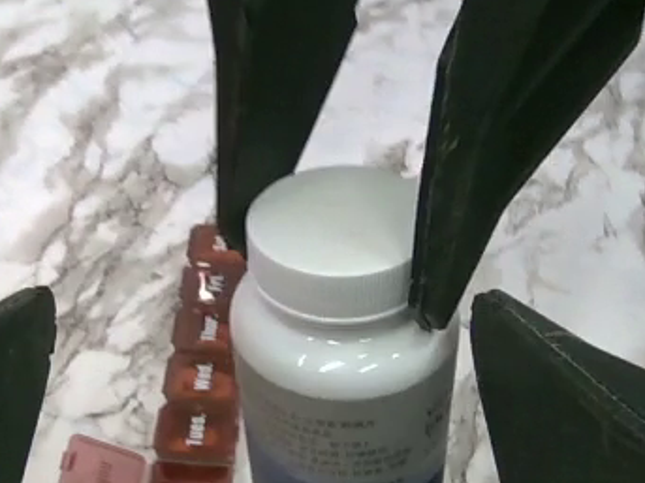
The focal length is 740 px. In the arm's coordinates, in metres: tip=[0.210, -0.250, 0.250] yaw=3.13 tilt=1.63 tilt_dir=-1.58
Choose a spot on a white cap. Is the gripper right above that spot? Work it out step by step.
White cap: at (328, 228)
Spot straight below the gripper: (261, 310)
Offset right in the picture ≈ 0.013 m
Offset up in the picture ≈ 0.008 m
Picture right, in the arm's axes = (cos(yaw), sin(yaw)) = (cos(3.13), sin(3.13)) = (-1.000, 0.012)
Picture up, in the arm's axes = (-sin(yaw), cos(yaw)) = (-0.012, -1.000)
Move = offset right · picture right + offset up · picture up = 0.013 · (-1.000, 0.012) + 0.008 · (-0.012, -1.000) = (-0.013, -0.008) m
New position = tip + move = (0.210, -0.250) + (-0.013, -0.008) = (0.197, -0.258) m
Distance to move = √((-0.013)² + (-0.008)²) = 0.015 m
Lined up (within 0.02 m)? 0.015 < 0.02, so yes
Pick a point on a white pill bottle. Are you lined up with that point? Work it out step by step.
White pill bottle: at (345, 382)
Spot straight below the gripper: (261, 310)
Offset right in the picture ≈ 0.017 m
Offset up in the picture ≈ -0.015 m
Picture right, in the arm's axes = (cos(yaw), sin(yaw)) = (cos(3.13), sin(3.13)) = (-1.000, 0.012)
Picture up, in the arm's axes = (-sin(yaw), cos(yaw)) = (-0.012, -1.000)
Move = offset right · picture right + offset up · picture up = 0.017 · (-1.000, 0.012) + (-0.015) · (-0.012, -1.000) = (-0.017, 0.015) m
New position = tip + move = (0.210, -0.250) + (-0.017, 0.015) = (0.193, -0.235) m
Distance to move = √((-0.017)² + 0.015²) = 0.023 m
Lined up (within 0.02 m)? 0.023 ≥ 0.02, so no
